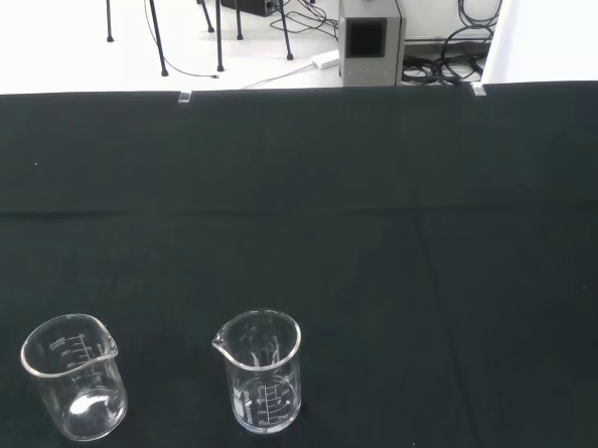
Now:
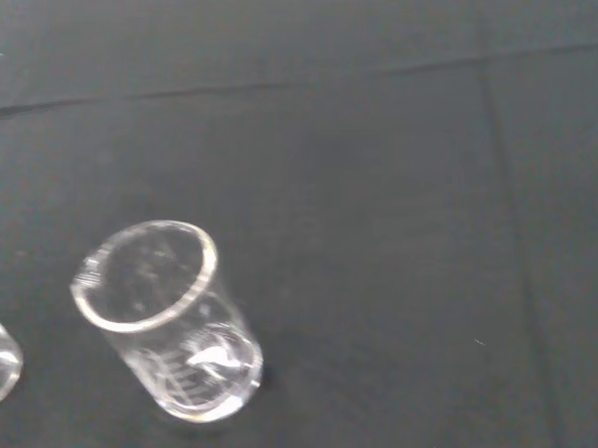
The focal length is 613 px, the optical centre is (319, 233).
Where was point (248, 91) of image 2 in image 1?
[260, 213]
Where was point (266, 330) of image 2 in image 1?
[300, 379]
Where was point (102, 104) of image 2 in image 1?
[148, 211]
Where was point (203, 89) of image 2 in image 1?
[227, 208]
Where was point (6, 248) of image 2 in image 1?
[99, 316]
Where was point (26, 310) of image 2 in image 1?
[127, 361]
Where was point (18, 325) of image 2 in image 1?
[123, 371]
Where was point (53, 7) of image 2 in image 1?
[86, 123]
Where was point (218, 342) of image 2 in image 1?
[292, 382]
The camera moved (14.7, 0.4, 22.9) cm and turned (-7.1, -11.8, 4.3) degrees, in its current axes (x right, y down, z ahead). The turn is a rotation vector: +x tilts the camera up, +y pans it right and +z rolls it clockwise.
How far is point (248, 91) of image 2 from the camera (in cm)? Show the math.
Same point in image 1: (260, 213)
Lens distortion: small
Without the rotation = (260, 213) rotated by (7.1, 11.8, -4.3) degrees = (383, 136)
Parallax in x = 383 − 248 = 135 px
Pixels from centre = 383 − 319 = 64 px
Depth = (focal length × move right − pixels from centre × move ahead) / parallax = (613 × 14.7 − 64 × 22.9) / 135 = (9011.1 − 1465.6) / 135 = 7545.5 / 135 = 55.9 cm
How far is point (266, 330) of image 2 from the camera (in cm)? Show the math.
Same point in image 1: (300, 379)
Lens distortion: small
Without the rotation = (300, 379) rotated by (7.1, 11.8, -4.3) degrees = (435, 298)
Parallax in x = 435 − 266 = 169 px
Pixels from centre = 435 − 319 = 116 px
Depth = (focal length × move right − pixels from centre × move ahead) / parallax = (613 × 14.7 − 116 × 22.9) / 169 = (9011.1 − 2656.4) / 169 = 6354.7 / 169 = 37.6 cm
